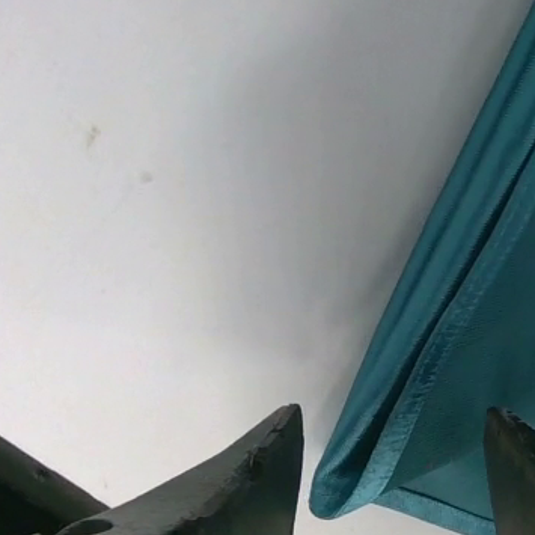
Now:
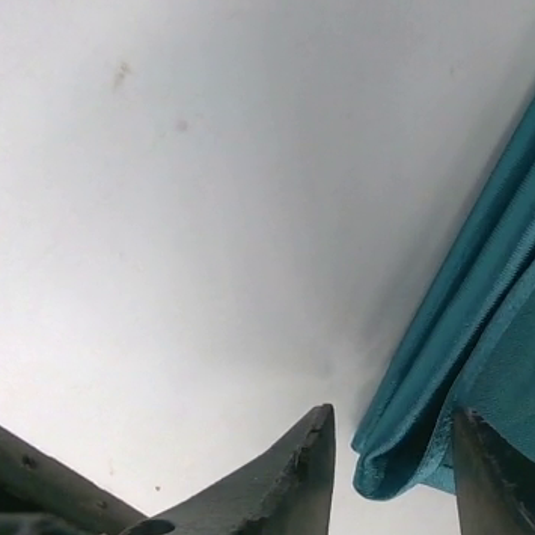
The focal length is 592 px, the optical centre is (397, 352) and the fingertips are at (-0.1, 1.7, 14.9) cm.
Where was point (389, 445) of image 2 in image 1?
[337, 461]
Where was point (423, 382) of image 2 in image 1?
[373, 395]
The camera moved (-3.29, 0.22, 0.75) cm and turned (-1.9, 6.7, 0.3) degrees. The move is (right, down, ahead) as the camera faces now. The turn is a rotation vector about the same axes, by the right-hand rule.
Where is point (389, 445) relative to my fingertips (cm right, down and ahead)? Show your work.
In image 1: (337, 461)
Lens distortion: small
Without the rotation = (337, 461) rotated by (1.9, -6.7, -0.3) degrees = (267, 443)
Shift in x = 267 - 389 = -122 px
Pixels from centre = 267 - 397 = -130 px
Depth = (focal length × move right - pixels from centre × move ahead) / shift = (592 × (-3.29) - (-130) × 0.75) / (-122) = (-1947.68 - (-97.5)) / (-122) = -1850.18 / (-122) = 15.2 cm
Right of the camera = (x - centre x) × depth / focal length = (389 - 397) × 15.2 / 592 = -0.2 cm
Down from the camera = (y - centre y) × depth / focal length = (445 - 352) × 15.2 / 592 = 2.4 cm
From the fingertips = (right, down, depth) - fingertips = (-0.2, 2.4, 15.2) - (-0.1, 1.7, 14.9) = (-0.1, 0.7, 0.3) cm
Would closing now pinch that exact spot? yes
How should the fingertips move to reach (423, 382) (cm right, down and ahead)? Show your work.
In image 1: (373, 395)
Lens distortion: small
Without the rotation = (373, 395) rotated by (1.9, -6.7, -0.3) degrees = (303, 376)
Shift in x = 303 - 423 = -120 px
Pixels from centre = 303 - 397 = -94 px
Depth = (focal length × move right - pixels from centre × move ahead) / shift = (592 × (-3.29) - (-94) × 0.75) / (-120) = (-1947.68 - (-70.5)) / (-120) = -1877.18 / (-120) = 15.6 cm
Right of the camera = (x - centre x) × depth / focal length = (423 - 397) × 15.6 / 592 = 0.7 cm
Down from the camera = (y - centre y) × depth / focal length = (382 - 352) × 15.6 / 592 = 0.8 cm
From the fingertips = (right, down, depth) - fingertips = (0.7, 0.8, 15.6) - (-0.1, 1.7, 14.9) = (0.8, -0.9, 0.7) cm
Would closing now pinch that exact spot? maybe
